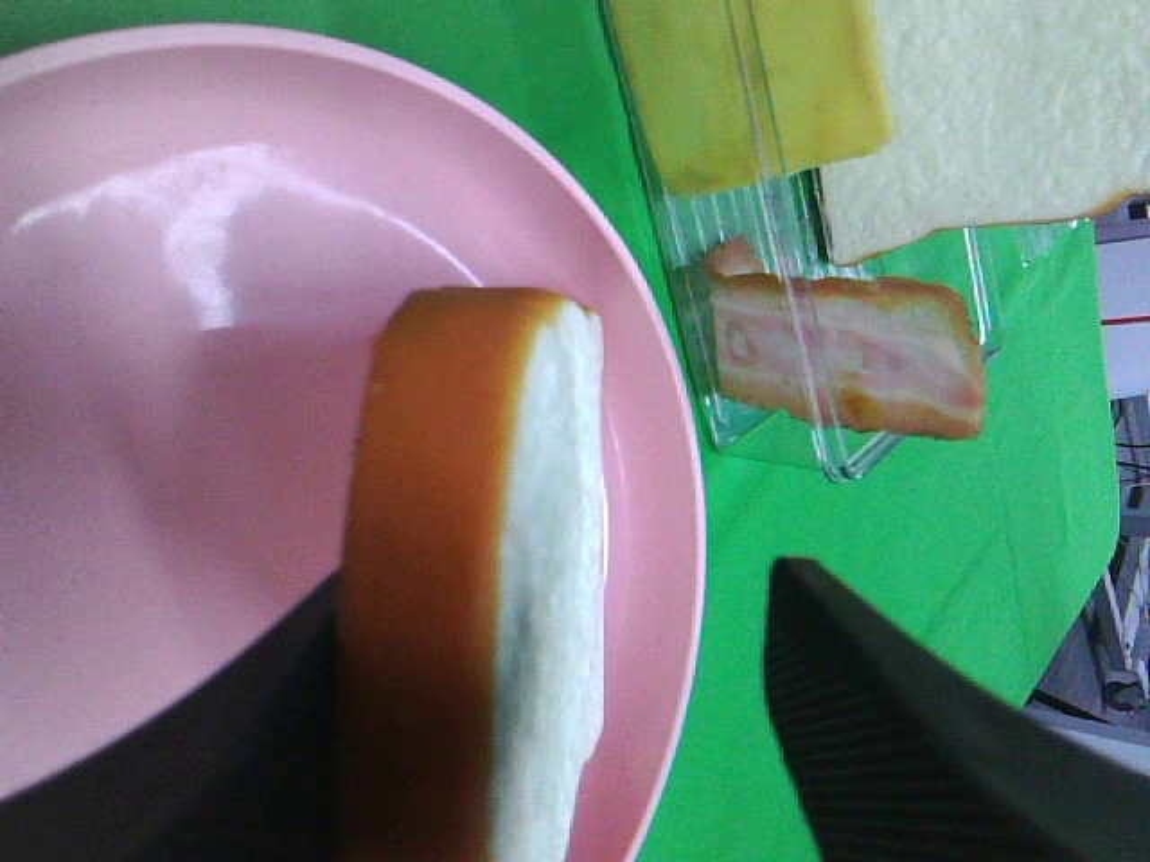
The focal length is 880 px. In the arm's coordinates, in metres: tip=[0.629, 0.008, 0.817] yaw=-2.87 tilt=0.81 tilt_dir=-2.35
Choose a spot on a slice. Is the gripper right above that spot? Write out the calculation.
Slice: pixel (477, 573)
Where the gripper would land: (283, 541)
Gap right in the picture ≈ -0.032 m (measured parallel to the ground, though from here the point appears right of the landing spot)
Gap up in the picture ≈ 0.014 m (measured parallel to the ground, though from here the point appears below the landing spot)
Picture right, in the arm's axes = (cos(yaw), sin(yaw)) = (cos(-2.87), sin(-2.87)) = (-0.963, -0.268)
Picture up, in the arm's axes = (-sin(yaw), cos(yaw)) = (0.268, -0.963)
Move = gap right * picture right + gap up * picture up = -0.032 * (-0.963, -0.268) + 0.014 * (0.268, -0.963) = (0.035, -0.005) m
New position = tip + move = (0.629, 0.008) + (0.035, -0.005) = (0.664, 0.003) m
Length of the move = sqrt(0.035^2 + (-0.005)^2) = 0.035 m
Lined up (within 0.02 m)? 0.035 >= 0.02, so no
